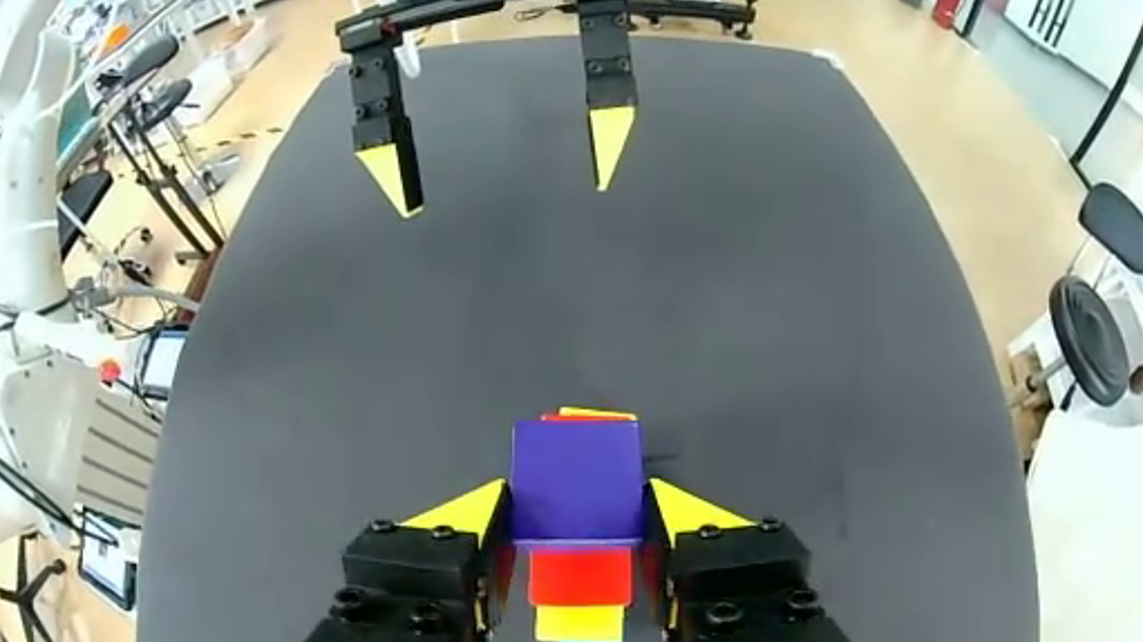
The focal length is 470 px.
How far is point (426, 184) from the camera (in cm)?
37.3
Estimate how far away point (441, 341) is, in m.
0.30
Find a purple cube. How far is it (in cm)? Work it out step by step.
Position in the image: (575, 475)
Edge pixels: (511, 484), (643, 484)
Apparent size = 643 − 511 = 132 px
Physical size ≈ 3.0 cm
Depth = focal length × physical size ÷ apparent size = 470 × 3.0 ÷ 132 = 10.7 cm
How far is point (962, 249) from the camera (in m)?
1.36
